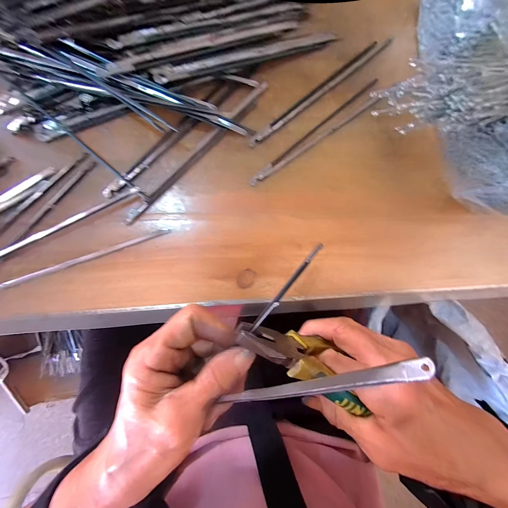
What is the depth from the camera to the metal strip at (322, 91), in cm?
22.3
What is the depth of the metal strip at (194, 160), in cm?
21.1
